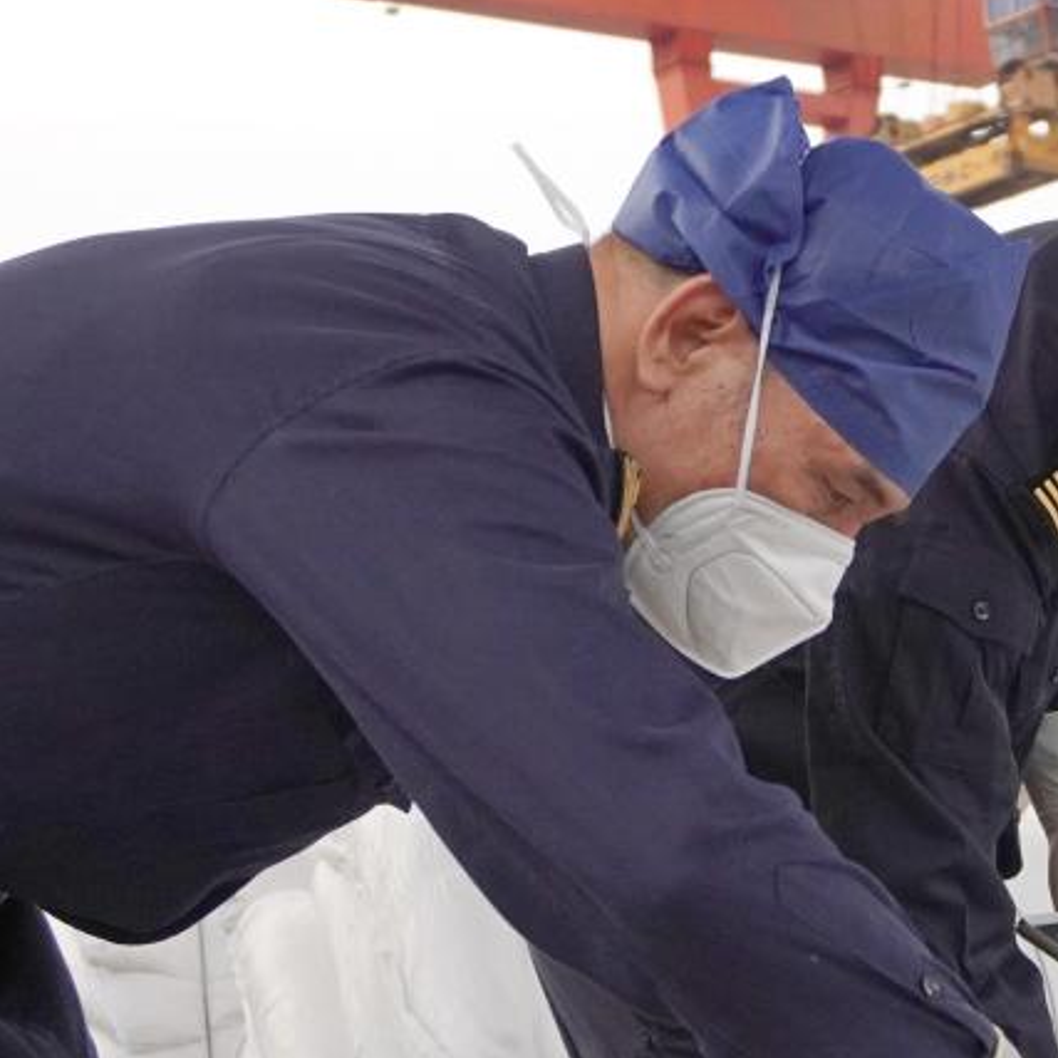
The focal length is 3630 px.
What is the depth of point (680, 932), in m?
1.863
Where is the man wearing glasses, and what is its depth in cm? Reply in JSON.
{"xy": [1004, 635], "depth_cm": 268.3}
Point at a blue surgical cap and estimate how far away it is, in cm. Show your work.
Position in the image: (838, 271)
Edges: (677, 127), (982, 400)
Size in the image = √((982 − 677)² + (400 − 127)²) = 409 px
Physical size ≈ 24.0 cm
Depth = focal length × physical size ÷ size in the image = 3630 × 24.0 ÷ 409 = 213.0 cm
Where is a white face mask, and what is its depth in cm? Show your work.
Position in the image: (737, 561)
Edges: (719, 675), (779, 278)
Size in the image = √((779 − 719)² + (675 − 278)²) = 402 px
Physical size ≈ 24.6 cm
Depth = focal length × physical size ÷ size in the image = 3630 × 24.6 ÷ 402 = 222.1 cm
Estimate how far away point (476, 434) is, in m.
1.919
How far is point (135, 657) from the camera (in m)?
2.027
